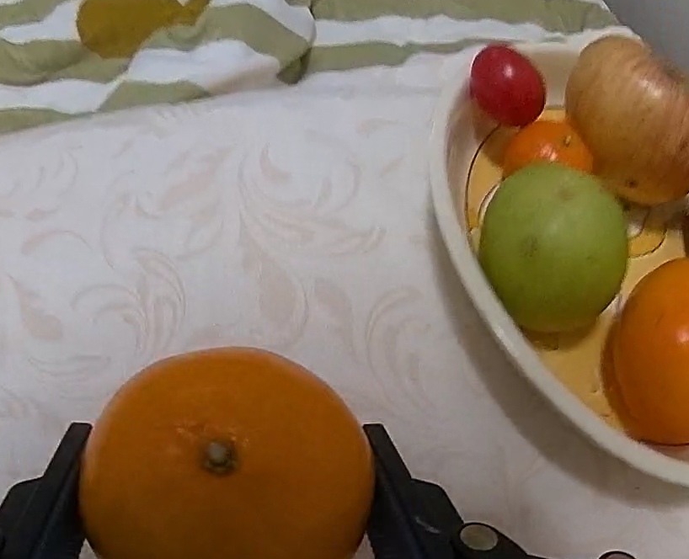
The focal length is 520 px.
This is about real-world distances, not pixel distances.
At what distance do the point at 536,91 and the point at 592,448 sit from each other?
5.09 inches

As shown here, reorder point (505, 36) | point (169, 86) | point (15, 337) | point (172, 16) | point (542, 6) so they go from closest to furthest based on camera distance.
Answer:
point (15, 337), point (169, 86), point (172, 16), point (505, 36), point (542, 6)

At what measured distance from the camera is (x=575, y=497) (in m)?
0.150

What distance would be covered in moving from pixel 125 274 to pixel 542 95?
17.5 centimetres

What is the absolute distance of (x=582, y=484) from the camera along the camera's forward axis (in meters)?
0.153

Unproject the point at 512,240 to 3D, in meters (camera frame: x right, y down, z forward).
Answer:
(0.049, -0.011, 0.145)

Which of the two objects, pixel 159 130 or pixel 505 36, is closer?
pixel 159 130

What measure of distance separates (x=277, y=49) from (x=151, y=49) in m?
0.129

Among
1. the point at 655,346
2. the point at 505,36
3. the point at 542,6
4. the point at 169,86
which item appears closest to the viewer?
the point at 655,346

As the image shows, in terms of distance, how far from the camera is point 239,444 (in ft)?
0.263

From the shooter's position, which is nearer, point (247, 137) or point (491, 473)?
point (491, 473)

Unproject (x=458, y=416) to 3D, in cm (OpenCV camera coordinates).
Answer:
(3.8, 4.3, 16.2)

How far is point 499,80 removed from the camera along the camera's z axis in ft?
0.589

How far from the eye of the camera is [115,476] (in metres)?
0.078

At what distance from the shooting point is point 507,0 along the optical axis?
625 millimetres

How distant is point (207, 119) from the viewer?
0.222m

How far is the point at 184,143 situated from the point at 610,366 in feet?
0.631

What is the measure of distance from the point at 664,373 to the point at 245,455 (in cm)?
12.5

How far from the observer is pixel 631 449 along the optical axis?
12.4cm

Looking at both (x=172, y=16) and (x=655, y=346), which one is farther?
(x=172, y=16)

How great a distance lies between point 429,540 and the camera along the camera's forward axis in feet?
0.253

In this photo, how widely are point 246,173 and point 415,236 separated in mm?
72

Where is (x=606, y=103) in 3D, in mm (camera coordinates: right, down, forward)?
(103, -66, 172)
